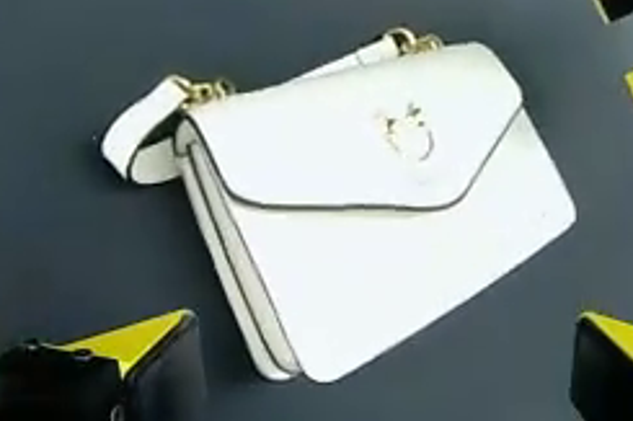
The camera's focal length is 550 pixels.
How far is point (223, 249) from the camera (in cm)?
25.1
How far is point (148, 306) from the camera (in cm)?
24.1
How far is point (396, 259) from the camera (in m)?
0.251
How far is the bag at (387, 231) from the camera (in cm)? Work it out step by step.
Real size: about 13.7 cm
Endpoints: (284, 82), (444, 314)
Apparent size = sqrt((444 - 284)^2 + (314 - 82)^2) = 282 px
Distance = focal length * real size / apparent size = 550 * 13.7 / 282 = 26.7 cm
